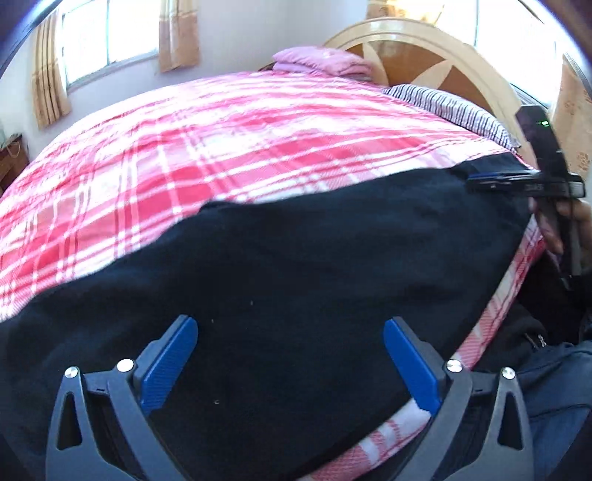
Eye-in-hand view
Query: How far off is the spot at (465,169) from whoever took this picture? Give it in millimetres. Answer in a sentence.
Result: The camera is separated from the spot at (465,169) by 237 mm.
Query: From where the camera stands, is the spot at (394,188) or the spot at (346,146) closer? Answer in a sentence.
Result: Out of the spot at (394,188) and the spot at (346,146), closest to the camera is the spot at (394,188).
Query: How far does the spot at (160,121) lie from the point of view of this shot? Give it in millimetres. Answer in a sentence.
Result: From where the picture was taken, the spot at (160,121) is about 358 mm away.
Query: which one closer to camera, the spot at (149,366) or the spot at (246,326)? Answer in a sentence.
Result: The spot at (149,366) and the spot at (246,326) differ in depth, and the closer of them is the spot at (149,366).
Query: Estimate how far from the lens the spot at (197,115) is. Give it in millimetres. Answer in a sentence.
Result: The distance from the camera to the spot at (197,115) is 368 mm.
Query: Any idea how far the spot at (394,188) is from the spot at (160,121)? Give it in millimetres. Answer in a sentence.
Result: The segment joining the spot at (394,188) and the spot at (160,121) has a length of 457 mm.
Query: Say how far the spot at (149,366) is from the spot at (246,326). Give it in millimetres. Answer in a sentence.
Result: The direct distance between the spot at (149,366) and the spot at (246,326) works out to 54 mm.
